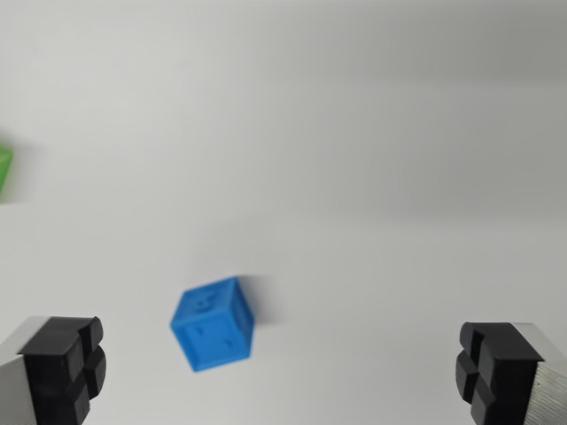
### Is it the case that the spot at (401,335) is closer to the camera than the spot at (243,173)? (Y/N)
N

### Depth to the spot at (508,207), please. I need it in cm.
~39 centimetres

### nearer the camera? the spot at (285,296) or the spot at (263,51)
the spot at (263,51)

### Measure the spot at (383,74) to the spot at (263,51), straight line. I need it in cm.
~9 centimetres

